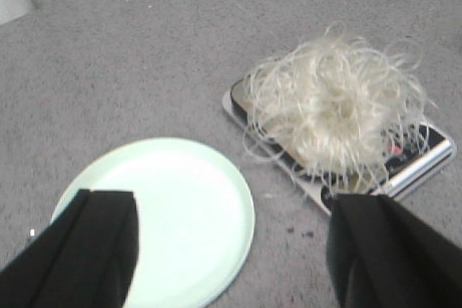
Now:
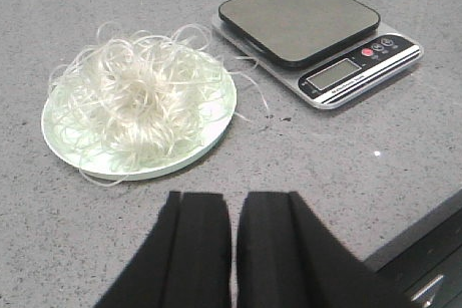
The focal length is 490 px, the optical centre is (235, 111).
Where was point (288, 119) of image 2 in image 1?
[310, 234]
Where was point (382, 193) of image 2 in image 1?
out of view
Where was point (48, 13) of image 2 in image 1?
[45, 82]
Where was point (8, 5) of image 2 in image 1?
[1, 70]
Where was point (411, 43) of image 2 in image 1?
[442, 137]
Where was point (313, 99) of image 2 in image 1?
hidden
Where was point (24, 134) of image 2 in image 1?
hidden
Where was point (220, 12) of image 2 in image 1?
[232, 95]
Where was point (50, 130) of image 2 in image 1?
hidden
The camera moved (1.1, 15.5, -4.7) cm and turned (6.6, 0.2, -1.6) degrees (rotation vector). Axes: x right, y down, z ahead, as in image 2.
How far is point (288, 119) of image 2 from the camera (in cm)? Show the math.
In image 1: (310, 234)
Lens distortion: small
Without the rotation = (310, 234) rotated by (-6.6, -0.2, 1.6) degrees = (307, 298)
Parallax in y = 298 - 119 = 179 px
Pixels from centre = 298 - 111 = 187 px
Depth = (focal length * move down - pixels from centre * move ahead) / parallax = (490 * 15.5 - 187 * (-4.7)) / 179 = (7595 - (-878.9)) / 179 = 8473.9 / 179 = 47.3 cm
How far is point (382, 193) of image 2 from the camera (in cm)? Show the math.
In image 1: out of view, so can't triangulate
Depth: about 40.2 cm
